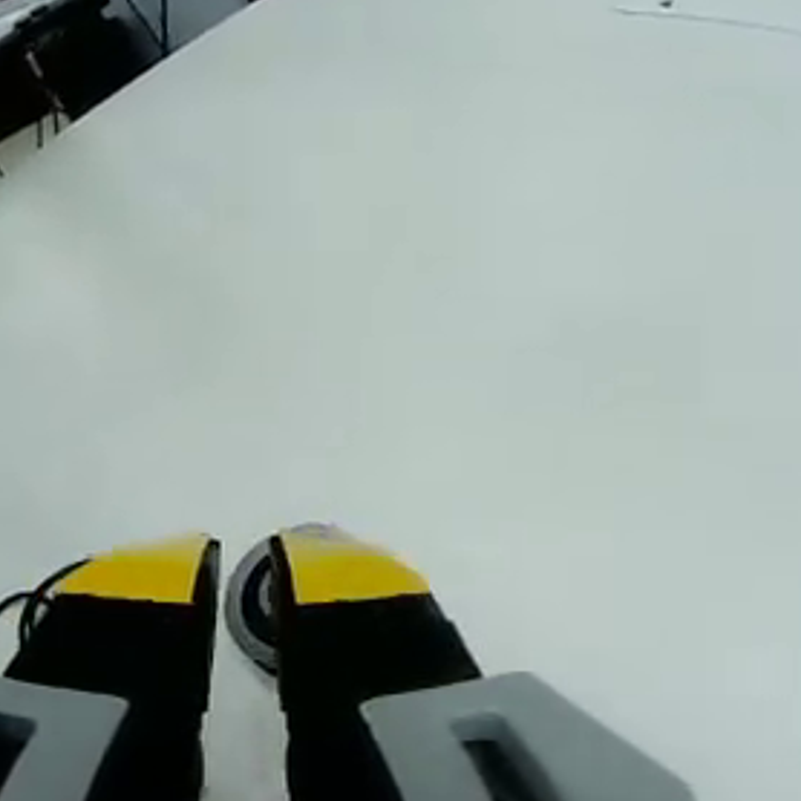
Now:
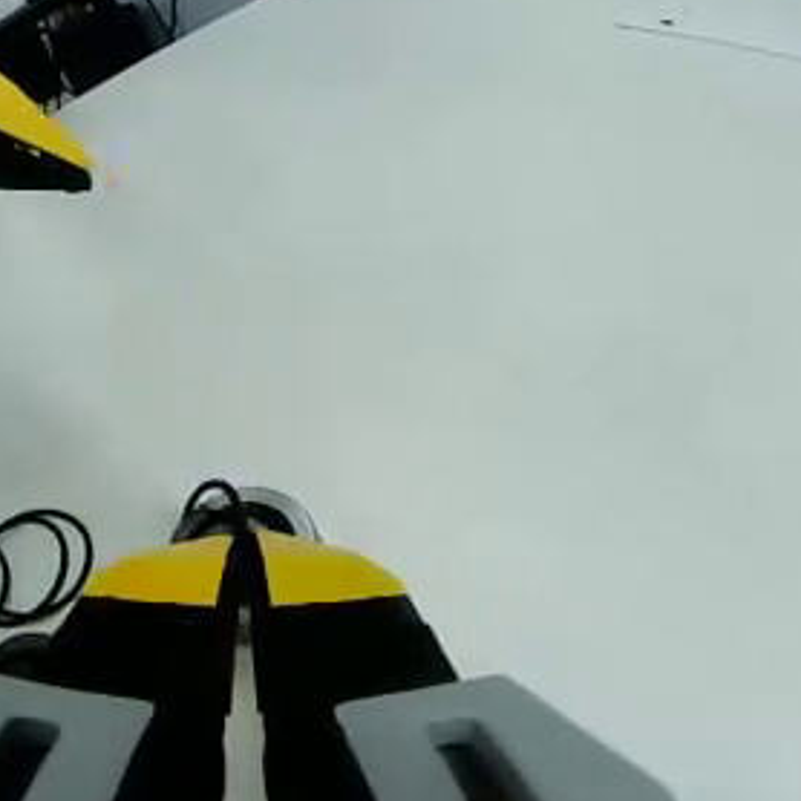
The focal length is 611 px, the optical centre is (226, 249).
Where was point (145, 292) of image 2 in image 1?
[159, 319]
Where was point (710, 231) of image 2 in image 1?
[720, 219]
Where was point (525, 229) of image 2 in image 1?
[537, 230]
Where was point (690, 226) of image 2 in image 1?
[700, 214]
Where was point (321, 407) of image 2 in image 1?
[348, 428]
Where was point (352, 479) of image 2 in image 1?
[386, 499]
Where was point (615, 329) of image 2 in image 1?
[634, 328]
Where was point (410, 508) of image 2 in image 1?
[445, 524]
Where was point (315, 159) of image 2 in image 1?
[319, 171]
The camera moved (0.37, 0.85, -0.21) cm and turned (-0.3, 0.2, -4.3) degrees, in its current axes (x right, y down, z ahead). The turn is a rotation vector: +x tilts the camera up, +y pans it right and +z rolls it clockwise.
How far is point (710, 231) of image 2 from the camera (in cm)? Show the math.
Match in image 1: (720, 219)
Lens distortion: too large to triangulate
Depth ≈ 17.9 cm
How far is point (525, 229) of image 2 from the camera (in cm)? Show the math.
Match in image 1: (537, 230)
Lens distortion: too large to triangulate
Depth ≈ 22.2 cm
